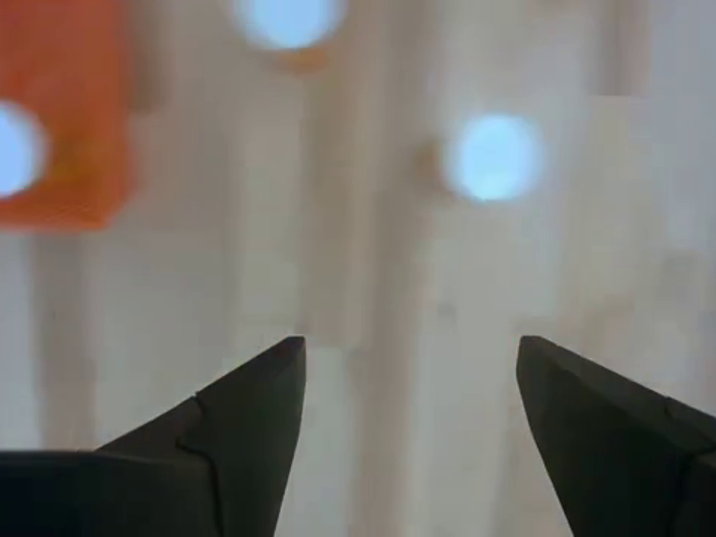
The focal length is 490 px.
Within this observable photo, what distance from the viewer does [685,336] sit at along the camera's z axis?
0.332 meters

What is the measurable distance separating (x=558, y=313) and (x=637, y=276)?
0.059 metres

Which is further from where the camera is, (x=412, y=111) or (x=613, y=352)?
(x=613, y=352)

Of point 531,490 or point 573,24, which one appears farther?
point 531,490

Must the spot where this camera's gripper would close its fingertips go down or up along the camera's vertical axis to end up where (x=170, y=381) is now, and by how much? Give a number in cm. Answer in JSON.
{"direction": "down", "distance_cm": 5.8}

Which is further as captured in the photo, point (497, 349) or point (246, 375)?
point (497, 349)

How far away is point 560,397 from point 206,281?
10.72 inches

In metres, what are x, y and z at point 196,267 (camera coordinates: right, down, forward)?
(-0.106, 0.000, 0.319)

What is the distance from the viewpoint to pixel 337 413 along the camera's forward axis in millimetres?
339

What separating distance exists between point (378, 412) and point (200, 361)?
0.418 ft

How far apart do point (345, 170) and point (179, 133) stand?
10.6 cm

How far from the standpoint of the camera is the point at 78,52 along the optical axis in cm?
29.3

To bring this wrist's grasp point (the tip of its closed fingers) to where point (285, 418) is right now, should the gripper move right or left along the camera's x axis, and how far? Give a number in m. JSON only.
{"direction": "left", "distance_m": 0.025}

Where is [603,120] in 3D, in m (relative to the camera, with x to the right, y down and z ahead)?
(0.156, -0.095, 0.305)

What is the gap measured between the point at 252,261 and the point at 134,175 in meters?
0.091

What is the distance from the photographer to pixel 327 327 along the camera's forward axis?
32.8 cm

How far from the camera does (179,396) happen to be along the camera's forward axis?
335 millimetres

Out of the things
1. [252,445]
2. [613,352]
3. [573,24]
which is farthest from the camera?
[613,352]

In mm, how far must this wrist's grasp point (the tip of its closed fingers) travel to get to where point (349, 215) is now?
213

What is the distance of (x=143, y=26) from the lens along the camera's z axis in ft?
0.958

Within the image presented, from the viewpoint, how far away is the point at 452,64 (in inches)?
11.74

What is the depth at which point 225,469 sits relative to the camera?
0.062 m

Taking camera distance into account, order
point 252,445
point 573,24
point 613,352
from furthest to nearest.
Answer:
1. point 613,352
2. point 573,24
3. point 252,445

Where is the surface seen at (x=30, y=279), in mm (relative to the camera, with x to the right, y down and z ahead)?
(-215, 7, 318)

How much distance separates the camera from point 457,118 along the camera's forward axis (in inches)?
11.97

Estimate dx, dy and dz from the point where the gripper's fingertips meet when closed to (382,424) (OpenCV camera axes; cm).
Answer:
(0.5, 9.1, 23.2)

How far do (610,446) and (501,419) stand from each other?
0.290 metres
